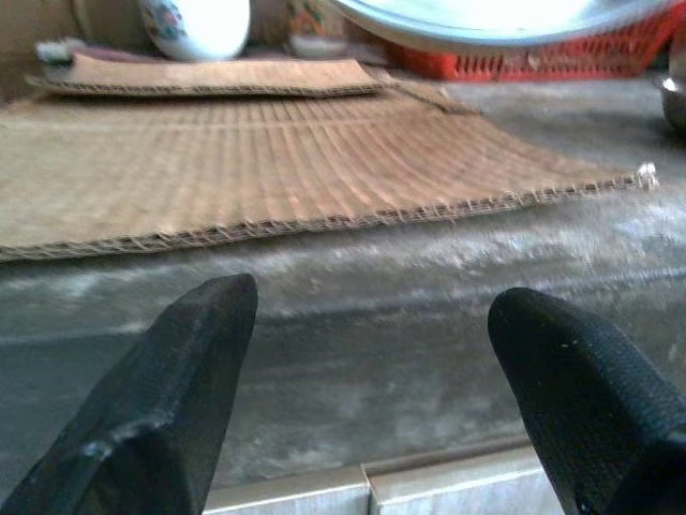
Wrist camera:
**Could you estimate how far the spot at pixel (301, 315) is from the camera?**
Close to 117 millimetres.

**Guess how far the spot at pixel (647, 201) is from the lens.**
178 millimetres, roughly.

**Distance of the spot at pixel (571, 318) from the lens?**
76 millimetres, roughly.

**Check which of the spot at pixel (539, 75) and the spot at pixel (163, 140) is farther from the camera.**
Probably the spot at pixel (539, 75).

**Which is at a greater distance from the camera, the spot at pixel (77, 383) or the spot at pixel (431, 499)?**
the spot at pixel (431, 499)

